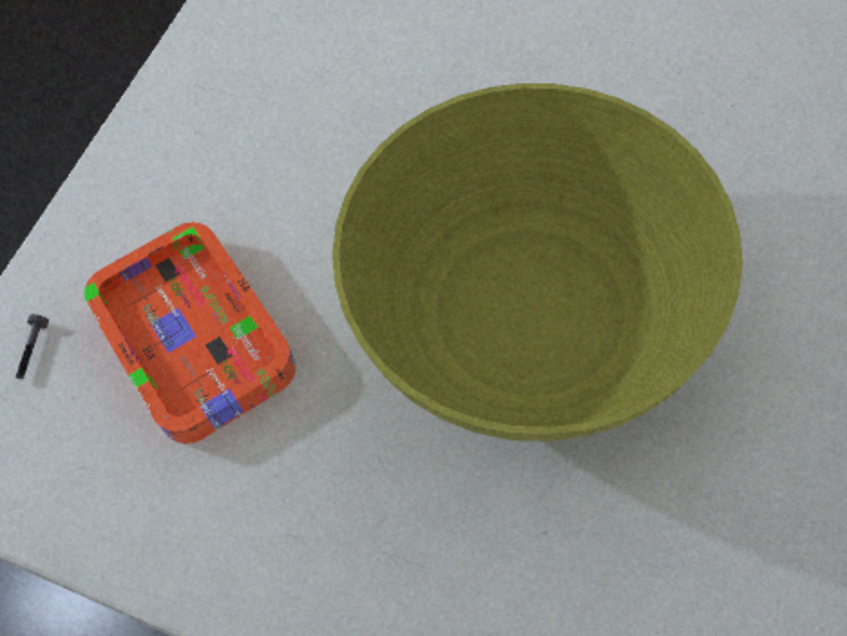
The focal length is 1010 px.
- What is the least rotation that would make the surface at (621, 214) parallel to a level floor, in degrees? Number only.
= 48
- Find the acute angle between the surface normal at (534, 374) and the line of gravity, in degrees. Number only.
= 4
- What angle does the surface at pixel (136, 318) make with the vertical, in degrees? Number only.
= 90
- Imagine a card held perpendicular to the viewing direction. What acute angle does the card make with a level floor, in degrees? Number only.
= 28
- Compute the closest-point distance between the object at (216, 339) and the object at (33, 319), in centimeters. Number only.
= 2.2
